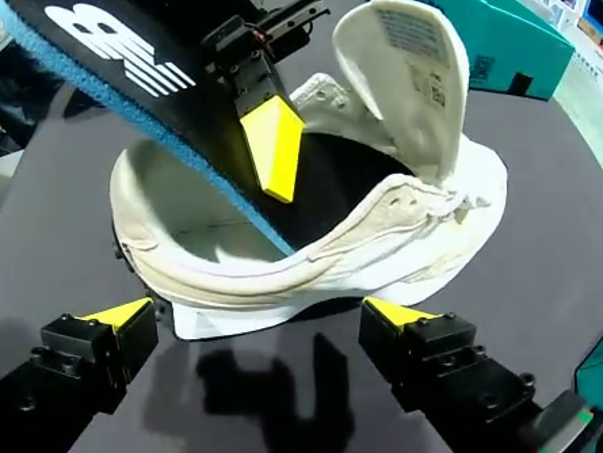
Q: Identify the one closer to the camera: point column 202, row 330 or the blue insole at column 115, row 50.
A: the blue insole at column 115, row 50
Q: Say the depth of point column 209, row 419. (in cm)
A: 15.2 centimetres
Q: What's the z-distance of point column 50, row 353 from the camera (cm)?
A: 5.4 centimetres
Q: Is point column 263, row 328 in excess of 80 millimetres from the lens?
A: yes
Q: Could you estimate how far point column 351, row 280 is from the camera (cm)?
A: 14.2 centimetres
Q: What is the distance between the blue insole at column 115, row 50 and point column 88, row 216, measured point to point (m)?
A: 0.211 metres
